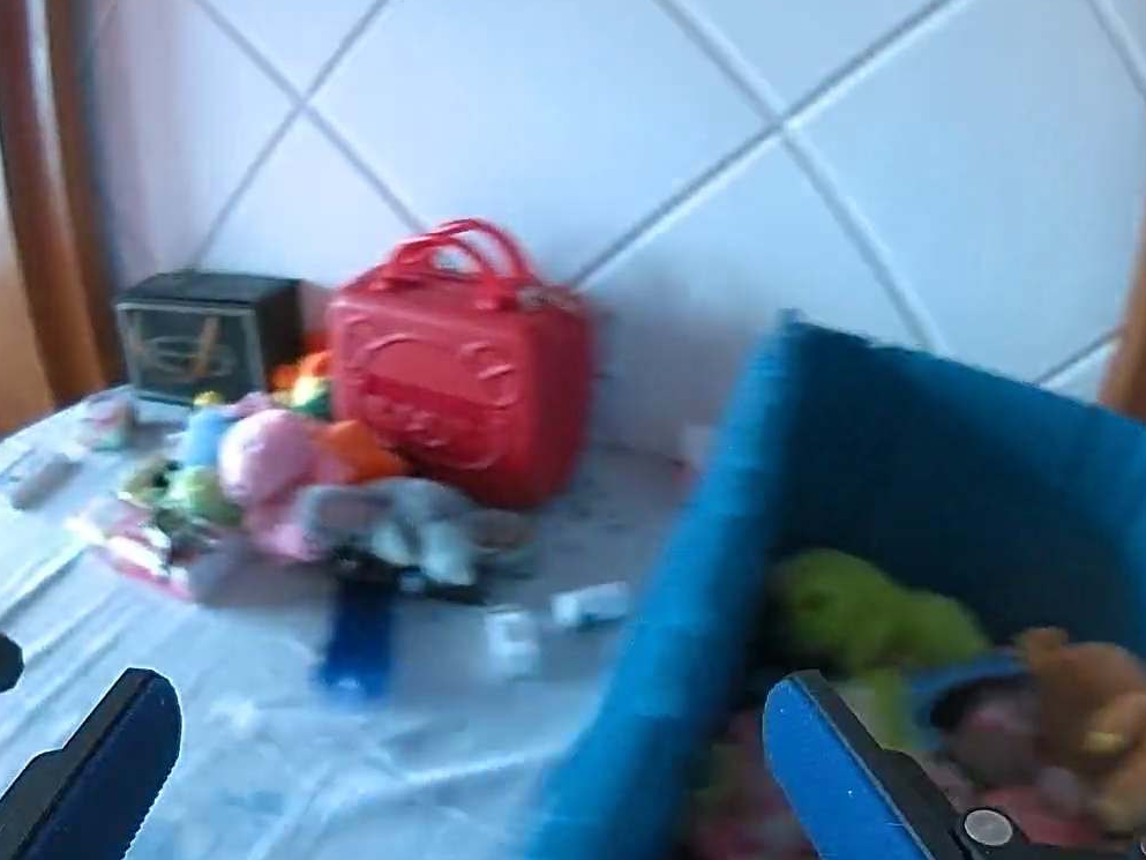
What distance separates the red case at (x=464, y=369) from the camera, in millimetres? Looks like 708 millimetres.
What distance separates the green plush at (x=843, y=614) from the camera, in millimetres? Looks like 478 millimetres.
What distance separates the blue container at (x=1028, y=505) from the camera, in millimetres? Looks like 459 millimetres.
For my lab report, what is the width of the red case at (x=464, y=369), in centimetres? Best guess: 29.7 centimetres.
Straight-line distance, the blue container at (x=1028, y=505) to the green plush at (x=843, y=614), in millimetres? Looks like 200 millimetres.
